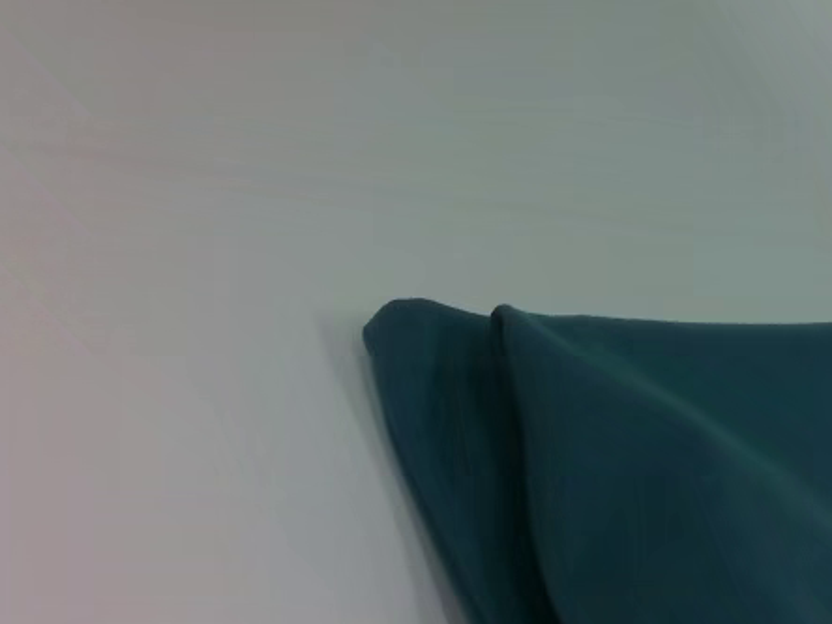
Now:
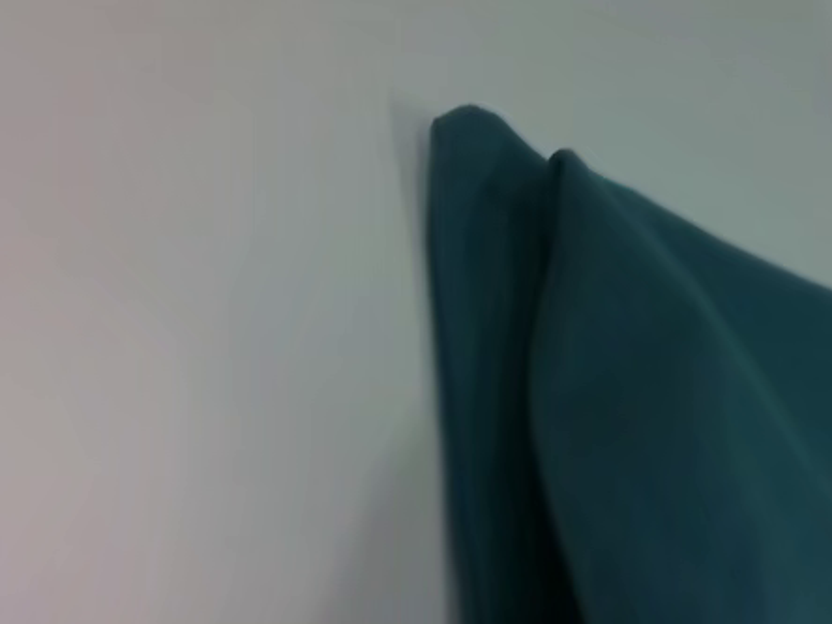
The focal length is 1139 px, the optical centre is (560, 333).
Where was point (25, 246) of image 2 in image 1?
out of view
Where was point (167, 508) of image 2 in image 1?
out of view
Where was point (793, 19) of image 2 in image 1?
[696, 53]
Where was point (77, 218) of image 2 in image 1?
out of view
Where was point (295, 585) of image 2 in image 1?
out of view
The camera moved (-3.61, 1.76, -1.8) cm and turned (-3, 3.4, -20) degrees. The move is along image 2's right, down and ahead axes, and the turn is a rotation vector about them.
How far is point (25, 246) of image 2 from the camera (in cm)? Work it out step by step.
Match in image 1: out of view, so can't triangulate
Depth ≈ 21.7 cm
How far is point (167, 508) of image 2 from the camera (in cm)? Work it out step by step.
Match in image 1: out of view, so can't triangulate
Depth ≈ 20.4 cm
